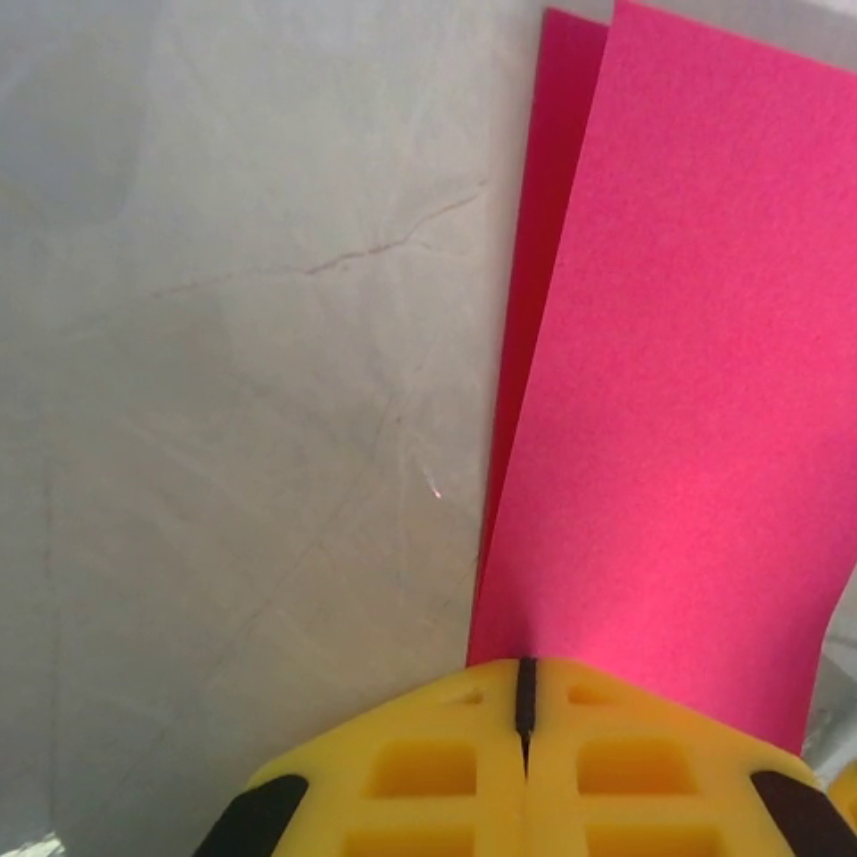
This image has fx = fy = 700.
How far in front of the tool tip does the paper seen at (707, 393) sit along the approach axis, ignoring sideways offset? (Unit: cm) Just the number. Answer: 1.5
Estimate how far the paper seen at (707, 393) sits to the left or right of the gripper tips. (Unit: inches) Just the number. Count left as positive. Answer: -0.9
